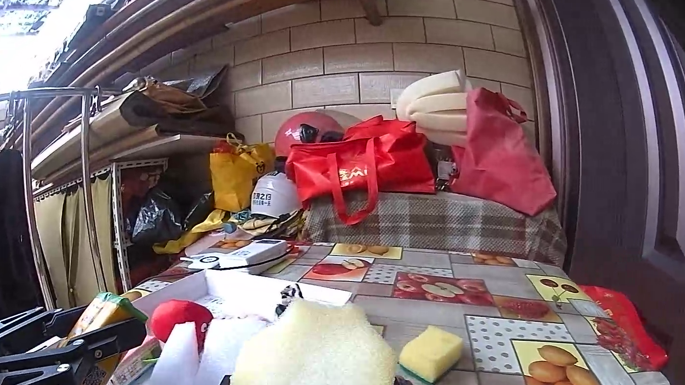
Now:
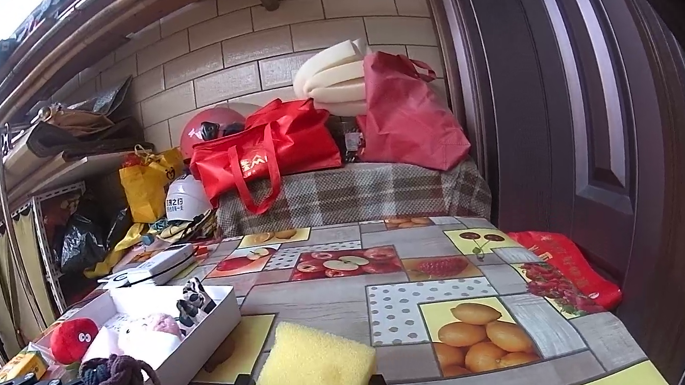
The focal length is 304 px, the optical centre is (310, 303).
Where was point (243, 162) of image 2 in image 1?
[342, 171]
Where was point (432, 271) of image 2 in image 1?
[520, 311]
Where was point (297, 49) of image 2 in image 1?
[398, 69]
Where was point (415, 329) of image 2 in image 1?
[510, 362]
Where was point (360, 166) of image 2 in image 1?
[453, 197]
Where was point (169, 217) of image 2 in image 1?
[253, 210]
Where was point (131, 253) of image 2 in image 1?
[208, 237]
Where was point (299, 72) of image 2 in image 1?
[403, 93]
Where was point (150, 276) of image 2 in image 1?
[246, 265]
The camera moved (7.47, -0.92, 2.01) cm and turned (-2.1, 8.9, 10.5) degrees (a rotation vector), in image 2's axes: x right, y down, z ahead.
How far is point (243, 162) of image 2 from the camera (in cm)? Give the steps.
Match in image 1: (342, 171)
Lens distortion: too large to triangulate
Estimated depth ≈ 71.5 cm
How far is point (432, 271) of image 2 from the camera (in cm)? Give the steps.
Match in image 1: (520, 311)
Lens distortion: too large to triangulate
Estimated depth ≈ 38.2 cm
